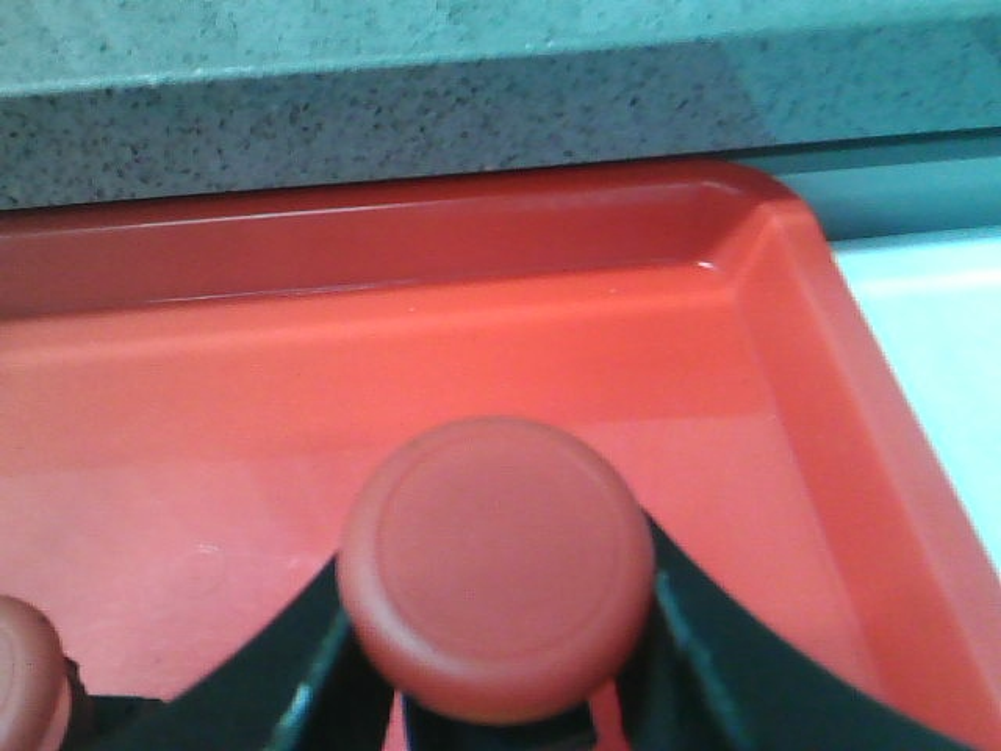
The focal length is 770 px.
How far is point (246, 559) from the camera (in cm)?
21.1
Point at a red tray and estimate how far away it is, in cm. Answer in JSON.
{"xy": [654, 309], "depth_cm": 26.5}
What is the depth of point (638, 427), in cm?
23.4
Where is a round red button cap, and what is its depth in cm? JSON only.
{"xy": [495, 562], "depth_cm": 8.2}
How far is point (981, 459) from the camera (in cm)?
22.6
